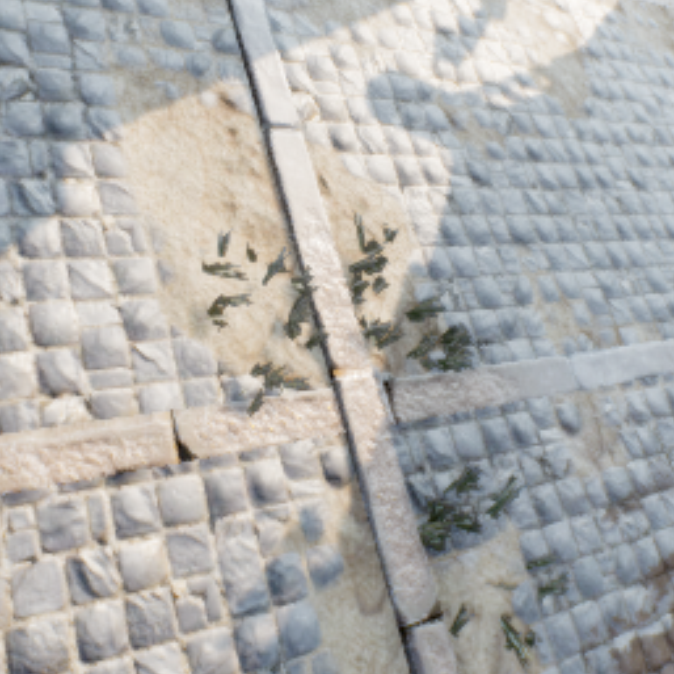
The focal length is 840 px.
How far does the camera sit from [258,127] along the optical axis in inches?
218

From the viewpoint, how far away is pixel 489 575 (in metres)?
5.24

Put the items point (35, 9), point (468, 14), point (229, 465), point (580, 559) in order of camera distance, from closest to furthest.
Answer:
point (229, 465), point (35, 9), point (580, 559), point (468, 14)

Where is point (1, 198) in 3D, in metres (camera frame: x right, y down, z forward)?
(-1.81, -0.77, 4.43)

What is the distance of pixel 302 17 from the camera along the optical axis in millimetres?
6155

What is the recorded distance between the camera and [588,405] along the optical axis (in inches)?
246

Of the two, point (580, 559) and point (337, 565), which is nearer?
point (337, 565)

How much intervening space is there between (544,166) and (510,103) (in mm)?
632

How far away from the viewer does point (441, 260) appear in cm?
599

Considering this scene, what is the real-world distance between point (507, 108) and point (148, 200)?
11.7 feet

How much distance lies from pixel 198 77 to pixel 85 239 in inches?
59.9

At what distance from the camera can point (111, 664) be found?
3963mm

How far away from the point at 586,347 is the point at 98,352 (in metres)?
3.75

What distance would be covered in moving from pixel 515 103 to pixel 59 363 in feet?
15.3

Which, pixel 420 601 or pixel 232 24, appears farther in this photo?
pixel 232 24

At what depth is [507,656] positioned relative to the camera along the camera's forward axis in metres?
5.10

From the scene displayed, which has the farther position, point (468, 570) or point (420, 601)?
point (468, 570)

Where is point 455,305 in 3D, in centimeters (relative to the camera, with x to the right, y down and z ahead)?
(82, -25, 590)

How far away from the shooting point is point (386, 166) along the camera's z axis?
605cm

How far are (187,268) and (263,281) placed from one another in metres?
0.49

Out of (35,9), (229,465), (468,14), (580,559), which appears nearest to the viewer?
(229,465)

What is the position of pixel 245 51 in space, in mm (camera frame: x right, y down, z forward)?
(-641, -2006, 5645)

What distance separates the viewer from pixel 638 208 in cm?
752
